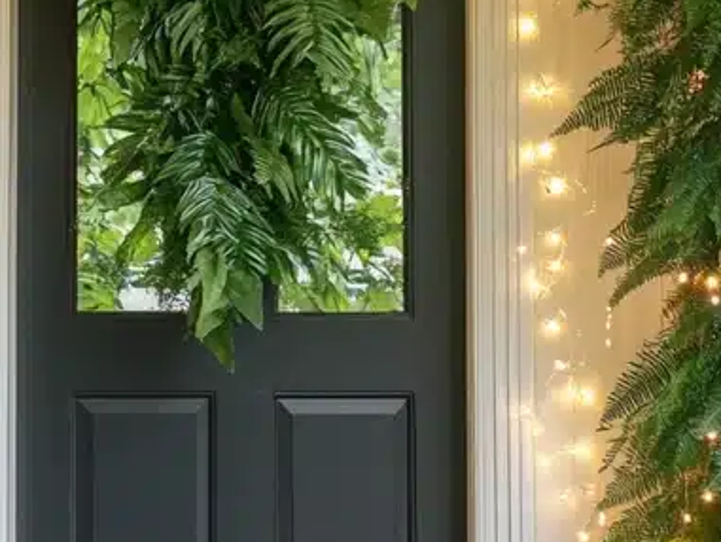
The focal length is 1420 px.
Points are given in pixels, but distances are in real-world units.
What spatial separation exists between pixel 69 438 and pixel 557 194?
1295 mm

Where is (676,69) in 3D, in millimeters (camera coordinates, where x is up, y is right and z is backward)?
(376, 582, -2668)

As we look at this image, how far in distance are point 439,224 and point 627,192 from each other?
443mm

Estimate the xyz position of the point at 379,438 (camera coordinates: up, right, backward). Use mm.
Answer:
(-400, 41, -3469)

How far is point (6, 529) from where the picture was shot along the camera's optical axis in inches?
129

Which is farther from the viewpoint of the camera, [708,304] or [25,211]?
[25,211]

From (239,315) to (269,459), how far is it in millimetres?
387

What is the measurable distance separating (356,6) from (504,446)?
1075mm

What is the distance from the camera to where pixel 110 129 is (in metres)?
3.33

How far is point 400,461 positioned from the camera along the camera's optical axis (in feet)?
11.4

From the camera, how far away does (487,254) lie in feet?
11.1

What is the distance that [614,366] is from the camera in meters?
3.39

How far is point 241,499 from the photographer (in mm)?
3430

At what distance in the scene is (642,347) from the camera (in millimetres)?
3215

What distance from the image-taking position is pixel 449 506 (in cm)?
349

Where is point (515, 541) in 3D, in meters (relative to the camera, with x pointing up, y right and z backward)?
(-0.62, 0.35, -3.40)

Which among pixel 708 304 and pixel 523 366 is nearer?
pixel 708 304

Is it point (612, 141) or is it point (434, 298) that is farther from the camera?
point (434, 298)

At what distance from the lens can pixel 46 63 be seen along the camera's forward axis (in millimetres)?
3322

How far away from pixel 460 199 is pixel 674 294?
73 centimetres

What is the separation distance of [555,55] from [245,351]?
101 cm
